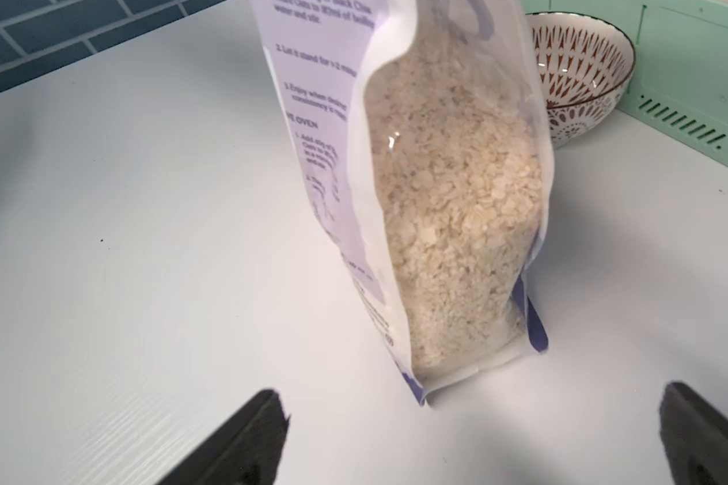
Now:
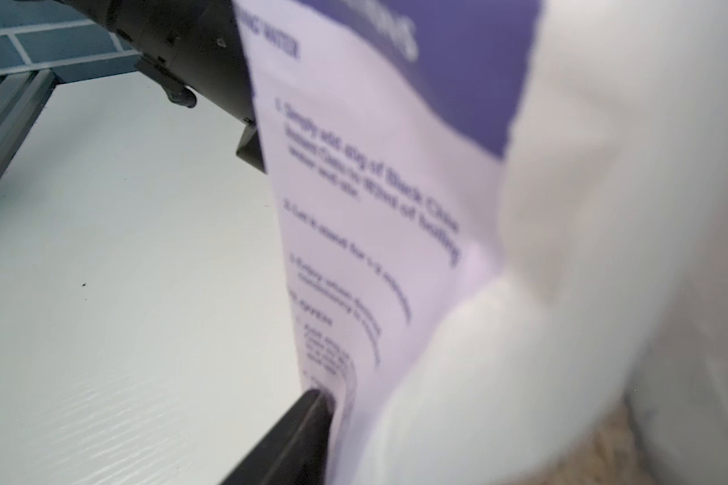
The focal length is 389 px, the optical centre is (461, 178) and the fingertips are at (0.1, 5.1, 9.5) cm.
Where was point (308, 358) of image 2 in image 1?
[308, 162]
